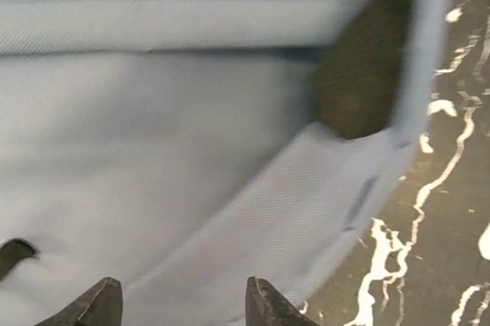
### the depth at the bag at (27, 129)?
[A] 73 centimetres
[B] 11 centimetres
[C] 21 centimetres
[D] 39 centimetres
C

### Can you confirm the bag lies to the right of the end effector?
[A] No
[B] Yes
A

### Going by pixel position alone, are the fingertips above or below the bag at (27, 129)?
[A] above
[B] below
B

